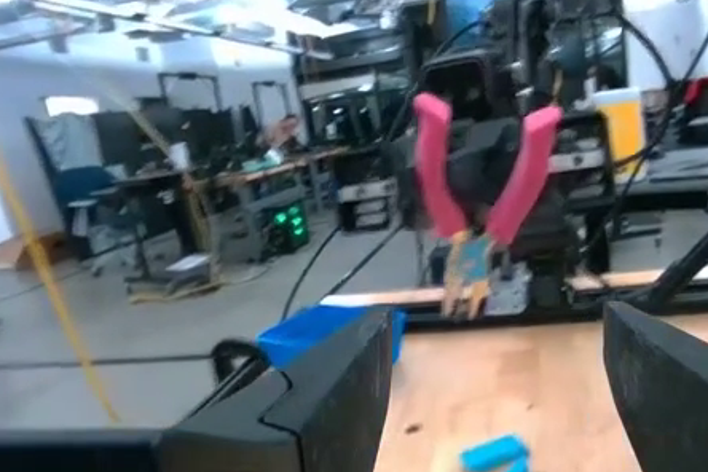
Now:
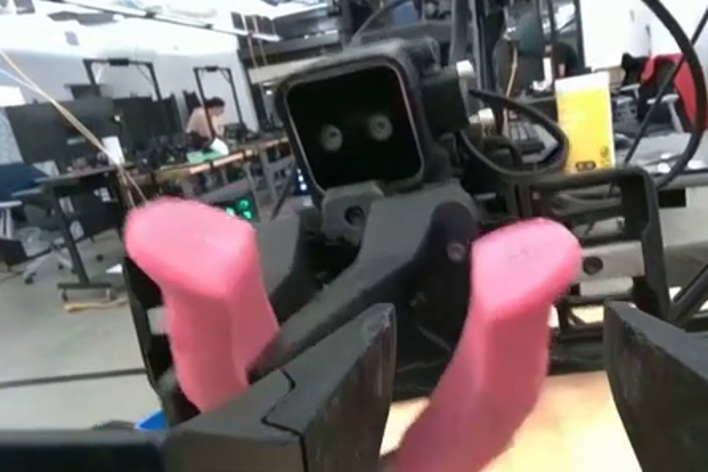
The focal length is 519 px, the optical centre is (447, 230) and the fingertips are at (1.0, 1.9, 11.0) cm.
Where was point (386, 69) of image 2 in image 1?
[476, 64]
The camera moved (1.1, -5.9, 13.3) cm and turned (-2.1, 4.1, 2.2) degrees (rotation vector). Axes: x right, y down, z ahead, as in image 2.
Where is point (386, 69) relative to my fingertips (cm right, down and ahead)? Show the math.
Match in image 1: (476, 64)
Lens distortion: small
With the camera's turn undone = (476, 64) rotated by (2.1, -4.1, -2.2) degrees = (432, 43)
Disparity in x = 432 − 386 = 46 px
Pixels from centre = 432 − 447 = -15 px
Depth = (focal length × move right − pixels from centre × move ahead) / disparity = (519 × 1.1 − (-15) × 13.3) / 46 = (570.9 − (-199.5)) / 46 = 770.4 / 46 = 16.7 cm
Right of the camera = (x − centre x) × depth / focal length = (386 − 447) × 16.7 / 519 = -2.0 cm
Down from the camera = (y − centre y) × depth / focal length = (69 − 230) × 16.7 / 519 = -5.2 cm
From the fingertips = (right, down, depth) − fingertips = (-2.0, -5.2, 16.7) − (1.0, 1.9, 11.0) = (-3.0, -7.1, 5.7) cm
Is that point where the fingertips would close? no
